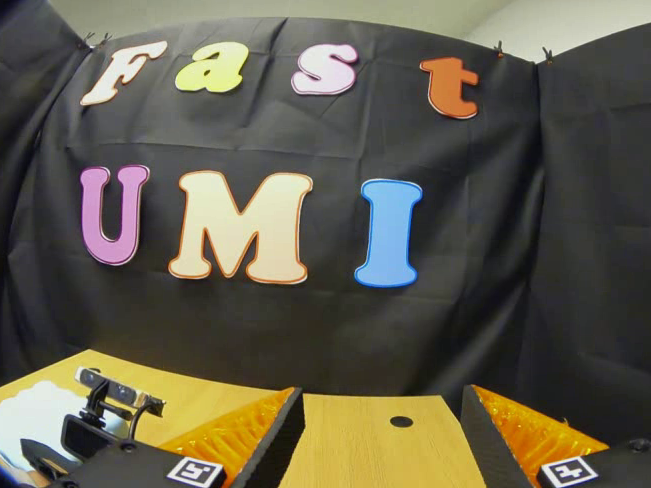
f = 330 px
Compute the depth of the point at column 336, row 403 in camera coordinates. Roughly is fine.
0.71 metres

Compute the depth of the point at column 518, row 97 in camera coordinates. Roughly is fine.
0.88 metres

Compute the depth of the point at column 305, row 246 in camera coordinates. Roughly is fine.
0.82 metres

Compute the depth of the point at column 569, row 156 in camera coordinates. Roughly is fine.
0.75 metres

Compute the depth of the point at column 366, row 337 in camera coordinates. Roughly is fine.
0.82 metres

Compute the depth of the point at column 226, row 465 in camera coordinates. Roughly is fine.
0.08 metres

